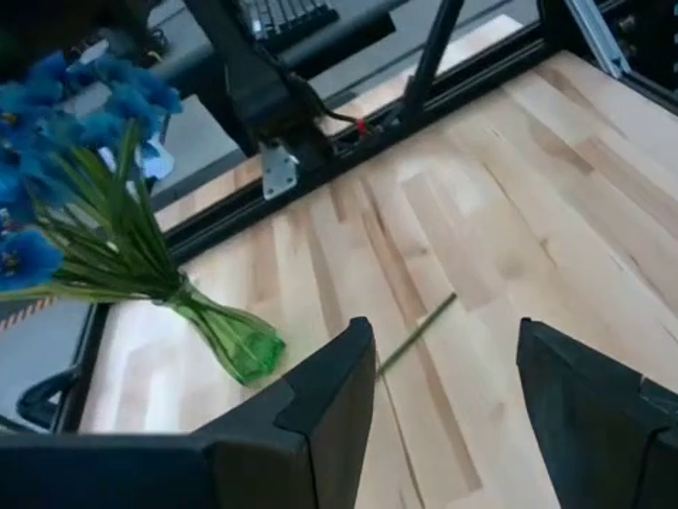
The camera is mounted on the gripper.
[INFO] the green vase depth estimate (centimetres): 43.2
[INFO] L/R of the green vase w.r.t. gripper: left
